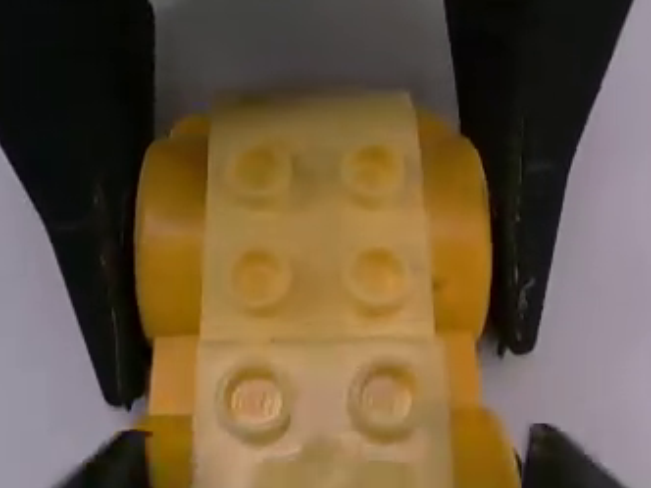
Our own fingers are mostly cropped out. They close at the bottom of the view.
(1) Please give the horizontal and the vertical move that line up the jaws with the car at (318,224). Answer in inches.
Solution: left by 0.1, then up by 0.8
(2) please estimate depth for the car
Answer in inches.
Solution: 4.3
